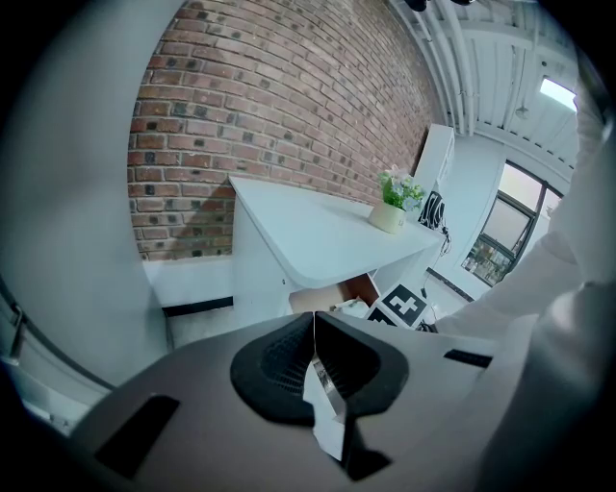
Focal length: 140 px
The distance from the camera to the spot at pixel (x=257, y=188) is 42 centimeters.
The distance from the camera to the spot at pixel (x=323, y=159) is 71 centimeters.
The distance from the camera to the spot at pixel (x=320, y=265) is 15 centimeters.
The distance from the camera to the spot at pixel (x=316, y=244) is 20 centimeters.
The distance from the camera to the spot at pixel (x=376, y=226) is 41 centimeters.
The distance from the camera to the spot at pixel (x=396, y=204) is 36 centimeters.
